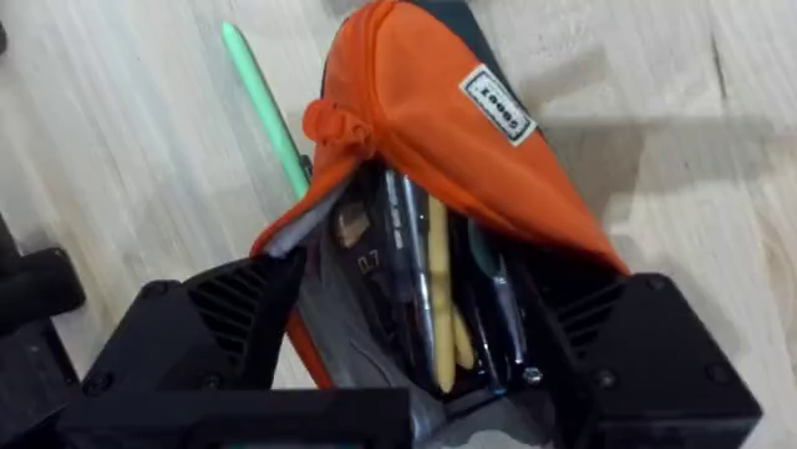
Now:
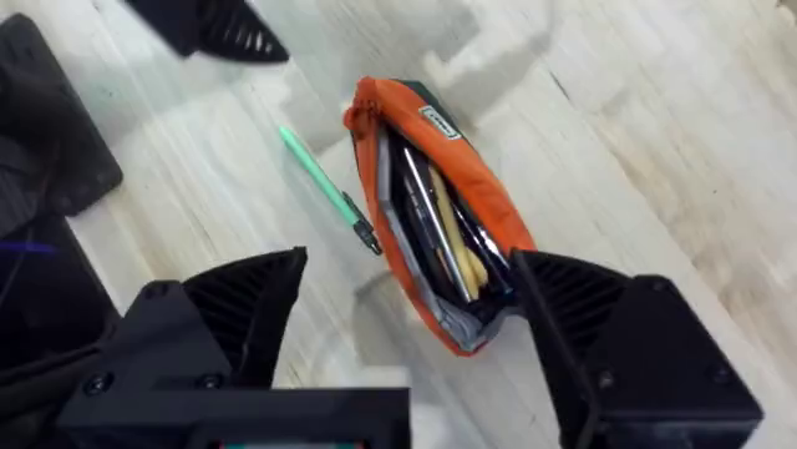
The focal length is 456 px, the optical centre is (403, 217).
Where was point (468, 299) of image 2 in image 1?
[440, 386]
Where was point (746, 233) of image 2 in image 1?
out of view
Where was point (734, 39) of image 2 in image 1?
out of view
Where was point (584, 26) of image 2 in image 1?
out of view
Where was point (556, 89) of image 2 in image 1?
[707, 72]
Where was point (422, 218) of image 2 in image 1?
[401, 252]
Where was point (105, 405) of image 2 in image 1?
on the gripper
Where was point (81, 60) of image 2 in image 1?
out of view
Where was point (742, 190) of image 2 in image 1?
out of view
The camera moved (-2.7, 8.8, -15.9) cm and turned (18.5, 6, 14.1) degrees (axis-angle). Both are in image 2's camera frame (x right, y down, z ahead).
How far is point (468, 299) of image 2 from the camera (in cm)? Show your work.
Same point in image 1: (440, 386)
Lens distortion: small
Corrected for the turn = (440, 386) rotated by (-18.5, -6, -14.1) degrees = (463, 568)
Disparity in y = 568 - 299 = 269 px
Pixels from centre = 568 - 217 = 351 px
Depth = (focal length · move down - pixels from centre · move ahead) / disparity = (456 · 8.8 - 351 · (-15.9)) / 269 = (4012.8 - (-5580.9)) / 269 = 9593.7 / 269 = 35.7 cm
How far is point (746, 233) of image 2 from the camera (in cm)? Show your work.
Same point in image 1: out of view, so can't triangulate
Depth by eye ≈ 37.5 cm
